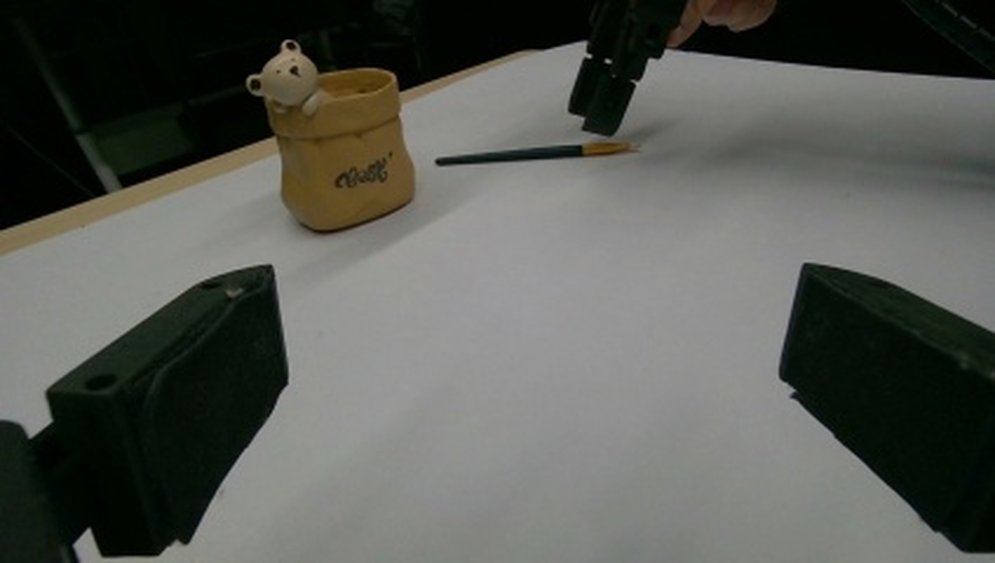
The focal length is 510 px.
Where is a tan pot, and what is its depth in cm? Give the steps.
Pixel: (346, 177)
Opposite edges: (282, 160), (402, 138)
Size in pixels = sqrt((402 - 282)**2 + (160 - 138)**2) = 122 px
True size ~ 7.0 cm
Distance = focal length * true size / size in pixels = 510 * 7.0 / 122 = 29.3 cm
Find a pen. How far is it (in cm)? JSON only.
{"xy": [594, 148], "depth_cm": 38.1}
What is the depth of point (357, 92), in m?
0.329
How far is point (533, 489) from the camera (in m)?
0.167
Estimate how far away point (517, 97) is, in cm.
50.5
